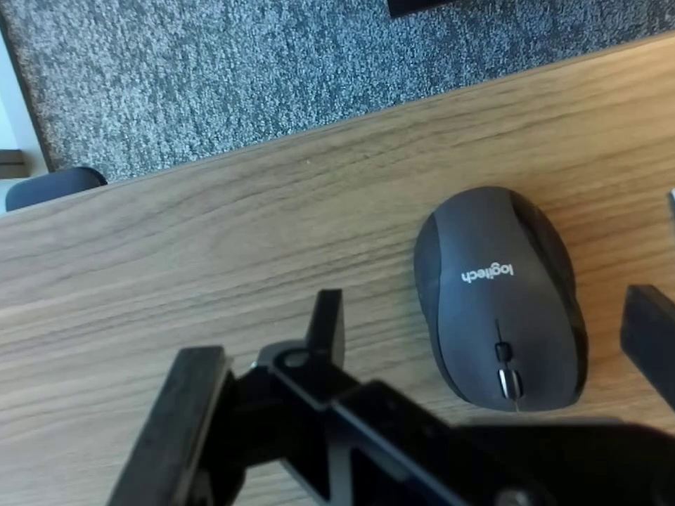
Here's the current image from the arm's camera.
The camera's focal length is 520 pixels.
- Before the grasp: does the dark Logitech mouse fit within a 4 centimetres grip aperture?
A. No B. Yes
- A. No
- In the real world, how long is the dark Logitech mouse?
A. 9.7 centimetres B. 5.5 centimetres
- A. 9.7 centimetres
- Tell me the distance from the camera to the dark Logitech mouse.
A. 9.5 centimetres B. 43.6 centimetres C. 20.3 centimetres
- C. 20.3 centimetres
